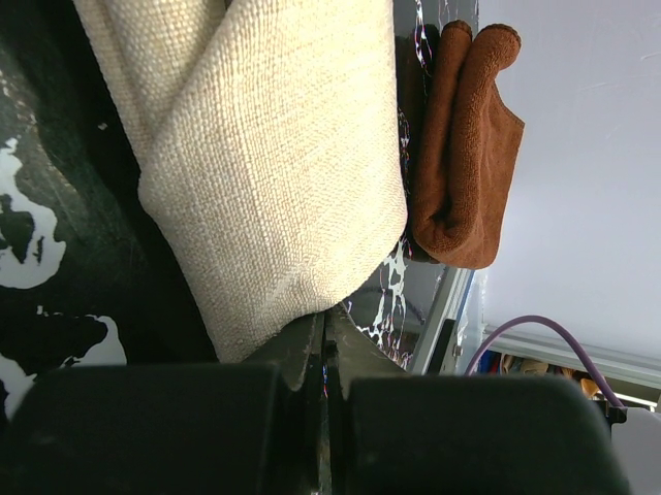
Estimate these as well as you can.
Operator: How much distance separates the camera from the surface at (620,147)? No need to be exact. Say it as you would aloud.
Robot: seventeen inches
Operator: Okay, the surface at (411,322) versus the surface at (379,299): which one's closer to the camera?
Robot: the surface at (379,299)
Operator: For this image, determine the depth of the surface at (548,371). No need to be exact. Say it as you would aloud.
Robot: twenty-six inches
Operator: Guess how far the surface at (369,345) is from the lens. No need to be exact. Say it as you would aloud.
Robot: four inches
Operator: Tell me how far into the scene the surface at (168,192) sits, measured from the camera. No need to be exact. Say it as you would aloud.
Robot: three inches
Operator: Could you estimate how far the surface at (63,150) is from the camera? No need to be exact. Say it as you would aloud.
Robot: three inches
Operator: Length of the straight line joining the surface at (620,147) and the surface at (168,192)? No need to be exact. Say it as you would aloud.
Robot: nineteen inches
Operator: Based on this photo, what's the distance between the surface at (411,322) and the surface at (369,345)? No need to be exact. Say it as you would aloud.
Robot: eight inches
